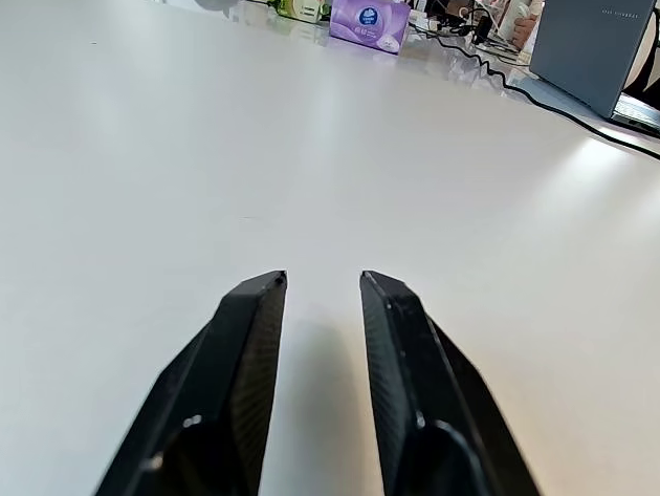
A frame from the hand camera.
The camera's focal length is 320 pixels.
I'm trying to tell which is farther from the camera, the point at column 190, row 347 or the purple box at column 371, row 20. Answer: The purple box at column 371, row 20
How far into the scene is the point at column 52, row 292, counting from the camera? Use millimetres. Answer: 108mm
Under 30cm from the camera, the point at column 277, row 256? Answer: Yep
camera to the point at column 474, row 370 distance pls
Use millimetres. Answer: 61mm
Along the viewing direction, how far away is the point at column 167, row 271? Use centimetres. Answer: 12.2cm
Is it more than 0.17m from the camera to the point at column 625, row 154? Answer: Yep
